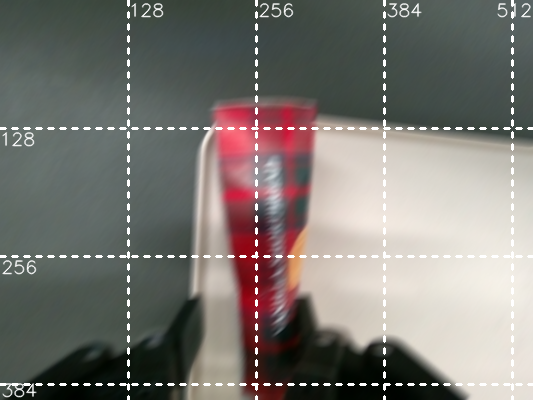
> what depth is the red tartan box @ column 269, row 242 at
Maybe 12.5 centimetres.
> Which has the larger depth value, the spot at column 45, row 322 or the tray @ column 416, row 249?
The tray @ column 416, row 249.
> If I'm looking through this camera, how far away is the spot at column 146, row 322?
The camera is 22.4 centimetres from the spot at column 146, row 322.
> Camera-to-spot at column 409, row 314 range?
The depth is 25.3 centimetres.
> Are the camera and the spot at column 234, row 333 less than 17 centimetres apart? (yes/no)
no
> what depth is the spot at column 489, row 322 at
Estimated at 26.4 centimetres.
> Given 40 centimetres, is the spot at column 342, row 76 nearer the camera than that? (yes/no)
yes
